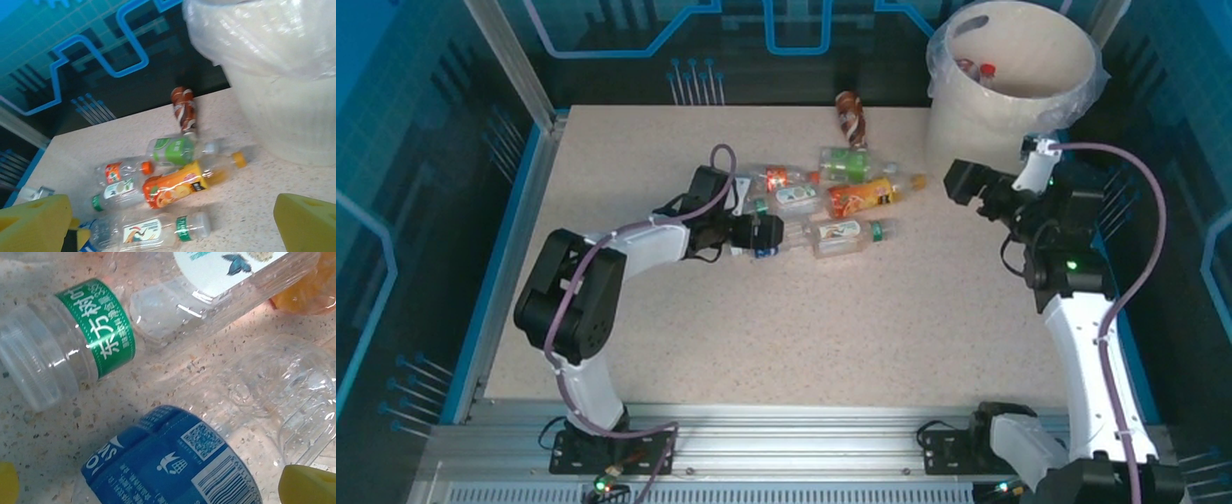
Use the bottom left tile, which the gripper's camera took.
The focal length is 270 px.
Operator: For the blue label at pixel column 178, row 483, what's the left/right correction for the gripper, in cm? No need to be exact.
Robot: right 1
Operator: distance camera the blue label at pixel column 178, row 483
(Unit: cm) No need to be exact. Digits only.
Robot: 8
